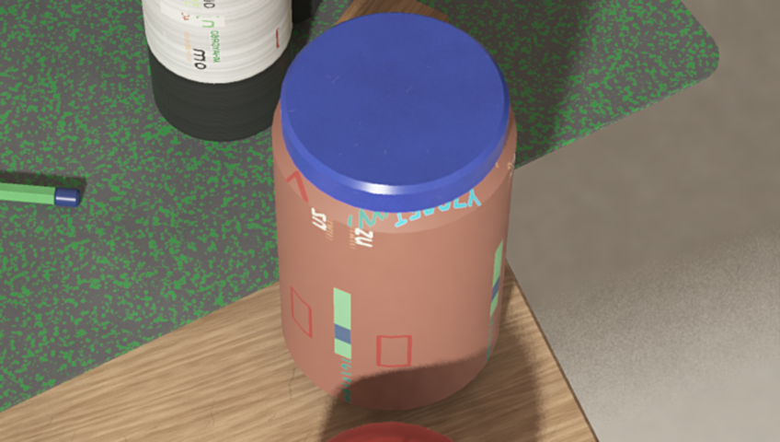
1. Which is the more distant of the point at (509, 254) and the jar near (392, 208)? Reply in plain English.
The point at (509, 254) is further.
2. What's the distance between the jar near (392, 208) and the point at (509, 254)? Reply in plain English.
Estimated: 1202 millimetres.
3. Please give distance of the point at (323, 208) from the point at (211, 42). Reply in plain English.
Straight line: 145 millimetres.
4. How far is the point at (432, 79) to the point at (91, 178)? Reply in plain English.
The distance is about 210 millimetres.
5. At what distance from the camera does the point at (432, 79) appear? Reply in plain English.
The camera is 814 millimetres from the point at (432, 79).
6. Estimate how far the point at (511, 223) lies from the point at (267, 332) in the physical scene. Reply in plain English.
Just about 1092 millimetres.
7. Can you tell me which is farther away, the point at (323, 208) or the point at (267, 332)? Reply in plain English.
The point at (267, 332), it's more distant.
